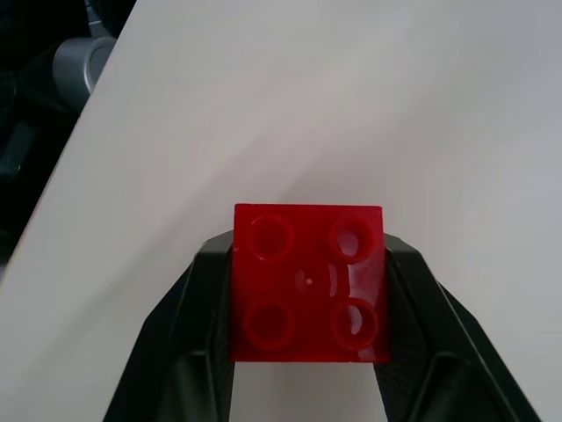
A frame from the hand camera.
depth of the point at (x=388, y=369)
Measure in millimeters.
Roughly 73 mm.
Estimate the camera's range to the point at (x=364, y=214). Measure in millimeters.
The point at (x=364, y=214) sits about 76 mm away.
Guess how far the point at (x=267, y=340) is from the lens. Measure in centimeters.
Its depth is about 7.0 cm.
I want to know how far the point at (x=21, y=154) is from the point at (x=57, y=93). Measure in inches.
They're about 3.0 in apart.
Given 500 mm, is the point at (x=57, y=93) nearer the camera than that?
yes
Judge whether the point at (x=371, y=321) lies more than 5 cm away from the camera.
yes
